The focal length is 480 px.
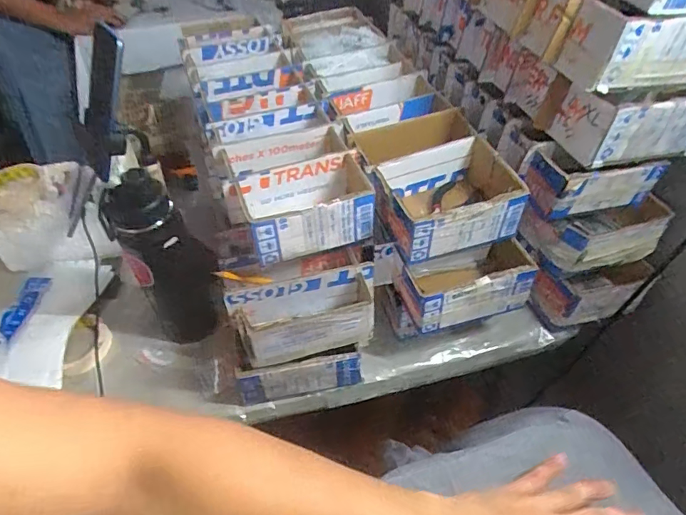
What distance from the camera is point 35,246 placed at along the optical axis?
795mm

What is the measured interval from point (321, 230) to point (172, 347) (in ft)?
1.019

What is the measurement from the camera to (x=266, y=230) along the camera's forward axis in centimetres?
53.6

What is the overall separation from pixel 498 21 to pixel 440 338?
461 mm

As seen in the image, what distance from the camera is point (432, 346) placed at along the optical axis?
0.692 metres

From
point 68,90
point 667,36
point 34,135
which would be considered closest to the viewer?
point 667,36

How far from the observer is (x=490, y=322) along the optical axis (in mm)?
715

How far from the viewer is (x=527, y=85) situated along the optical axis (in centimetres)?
62.6

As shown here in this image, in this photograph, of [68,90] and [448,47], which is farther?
[68,90]

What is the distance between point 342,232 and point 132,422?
1.130ft

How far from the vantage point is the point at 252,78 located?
0.774 metres

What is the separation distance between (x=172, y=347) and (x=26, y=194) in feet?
1.190

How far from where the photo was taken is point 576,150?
22.25 inches

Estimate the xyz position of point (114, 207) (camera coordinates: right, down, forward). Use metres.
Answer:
(-0.261, -0.057, 0.543)

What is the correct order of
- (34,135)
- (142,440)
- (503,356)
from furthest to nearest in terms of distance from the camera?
(34,135)
(503,356)
(142,440)

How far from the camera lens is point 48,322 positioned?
751 mm

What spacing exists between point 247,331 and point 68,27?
4.127ft

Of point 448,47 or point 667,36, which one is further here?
point 448,47

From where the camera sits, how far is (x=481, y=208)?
0.540 m

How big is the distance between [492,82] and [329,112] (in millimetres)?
242

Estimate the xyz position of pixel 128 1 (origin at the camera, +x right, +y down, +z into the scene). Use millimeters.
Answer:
(-624, -744, 1385)

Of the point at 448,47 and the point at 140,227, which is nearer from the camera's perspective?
the point at 140,227

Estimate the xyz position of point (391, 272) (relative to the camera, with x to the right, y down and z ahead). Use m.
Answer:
(0.066, 0.021, 0.653)
